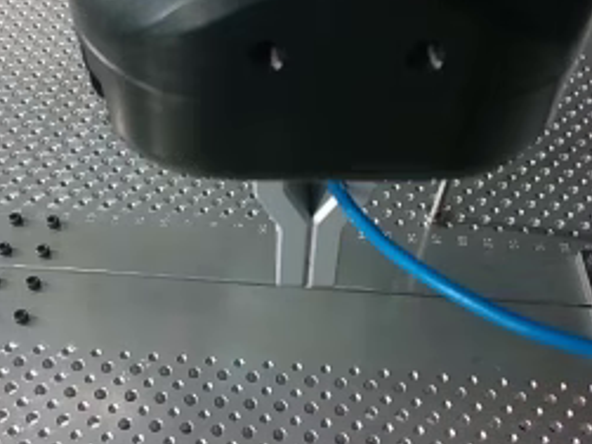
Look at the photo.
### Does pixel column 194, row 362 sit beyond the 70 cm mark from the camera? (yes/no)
No

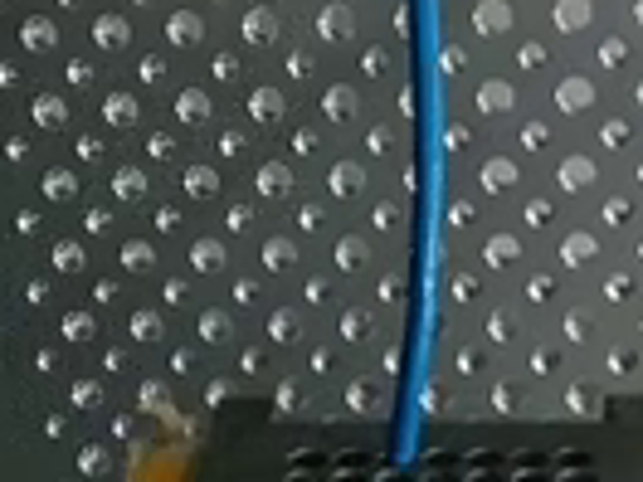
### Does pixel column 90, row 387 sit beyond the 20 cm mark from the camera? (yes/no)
Yes

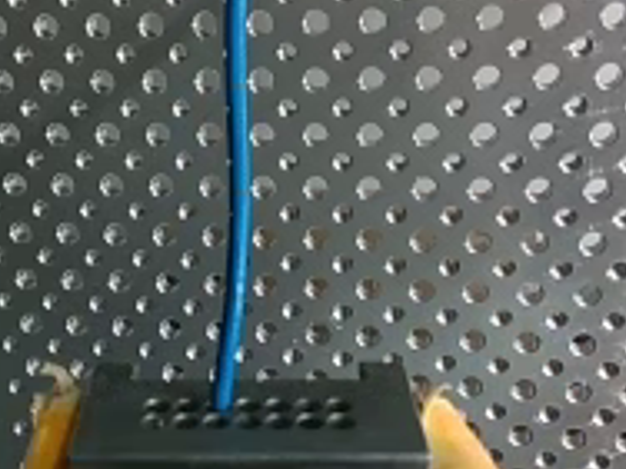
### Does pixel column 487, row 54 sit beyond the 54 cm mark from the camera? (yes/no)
No

